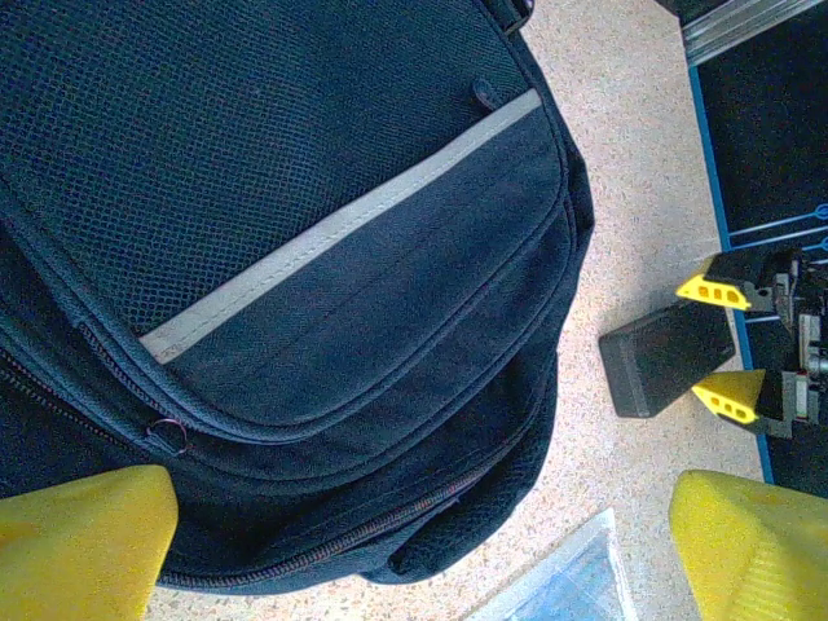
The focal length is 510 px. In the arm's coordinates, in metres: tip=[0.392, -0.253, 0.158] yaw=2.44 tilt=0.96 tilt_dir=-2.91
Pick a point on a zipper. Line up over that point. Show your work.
Zipper: pixel (16, 374)
Going straight down, the gripper lands at: (241, 469)
Error right in the image ≈ -0.062 m
Error up in the image ≈ 0.026 m
Image right, in the arm's axes = (cos(yaw), sin(yaw)) = (cos(2.44), sin(2.44)) = (-0.764, 0.645)
Image up, in the arm's axes = (-sin(yaw), cos(yaw)) = (-0.645, -0.764)
Move = error right × image right + error up × image up = -0.062 × (-0.764, 0.645) + 0.026 × (-0.645, -0.764) = (0.031, -0.060) m
New position = tip + move = (0.392, -0.253) + (0.031, -0.060) = (0.423, -0.313) m
Distance to move = √(0.031² + (-0.060)²) = 0.068 m
Lined up before moving (within 0.02 m)? 0.068 ≥ 0.02, so no
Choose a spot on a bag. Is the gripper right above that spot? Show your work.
Bag: pixel (298, 223)
Going straight down, the gripper lands at: (241, 469)
Error right in the image ≈ 0.005 m
Error up in the image ≈ 0.079 m
Image right, in the arm's axes = (cos(yaw), sin(yaw)) = (cos(2.44), sin(2.44)) = (-0.764, 0.645)
Image up, in the arm's axes = (-sin(yaw), cos(yaw)) = (-0.645, -0.764)
Move = error right × image right + error up × image up = 0.005 × (-0.764, 0.645) + 0.079 × (-0.645, -0.764) = (-0.055, -0.057) m
New position = tip + move = (0.392, -0.253) + (-0.055, -0.057) = (0.337, -0.310) m
Distance to move = √((-0.055)² + (-0.057)²) = 0.079 m
Lined up (within 0.02 m)? 0.079 ≥ 0.02, so no
